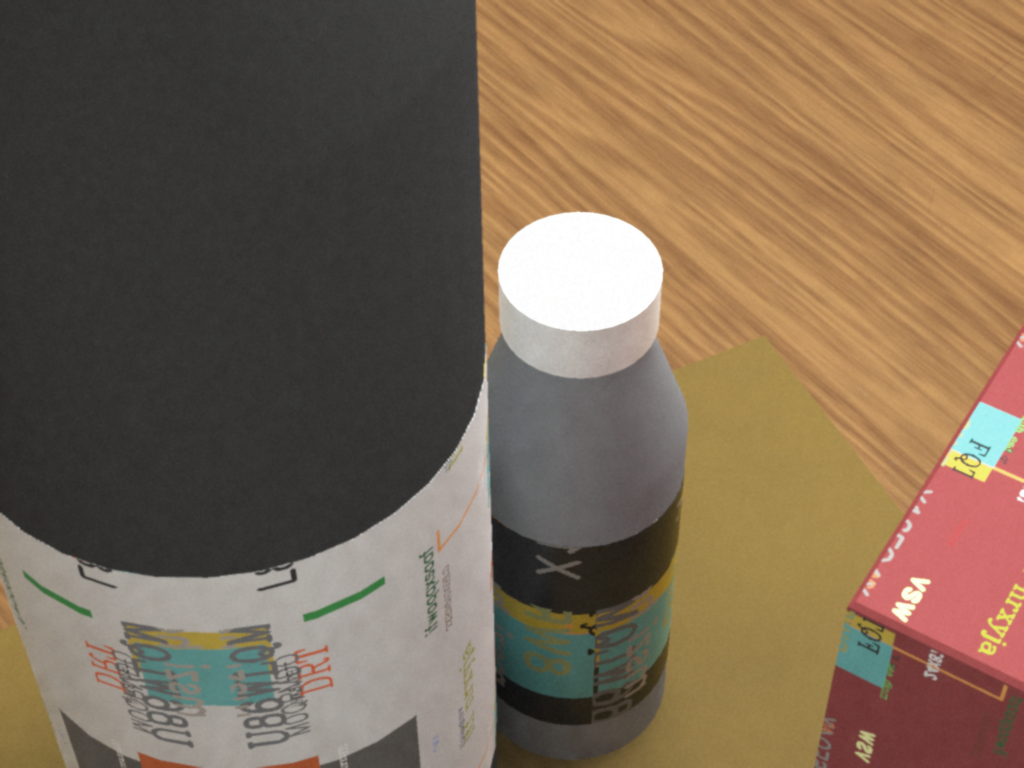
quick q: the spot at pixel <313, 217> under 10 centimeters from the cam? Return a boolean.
False
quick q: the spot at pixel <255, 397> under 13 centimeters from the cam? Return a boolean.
False
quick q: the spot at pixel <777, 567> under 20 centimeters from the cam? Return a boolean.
False
